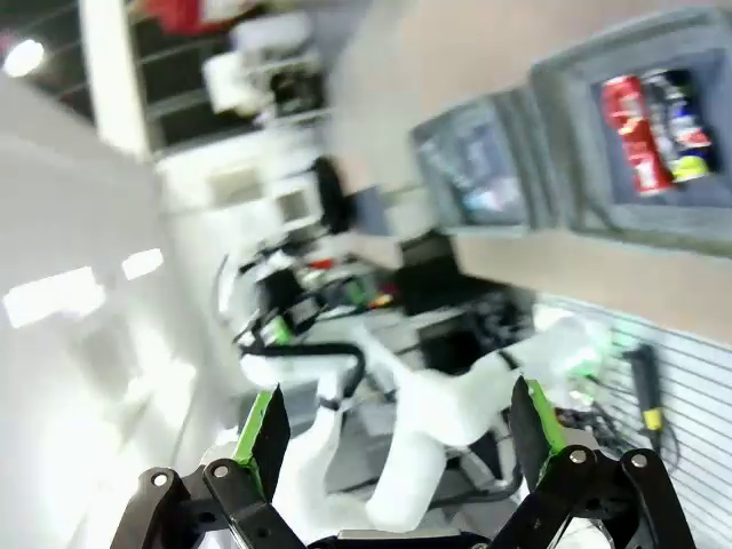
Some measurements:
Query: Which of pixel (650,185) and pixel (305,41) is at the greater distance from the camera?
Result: pixel (305,41)
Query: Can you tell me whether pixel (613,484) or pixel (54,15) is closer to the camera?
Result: pixel (613,484)
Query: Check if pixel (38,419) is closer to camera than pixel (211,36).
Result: Yes.
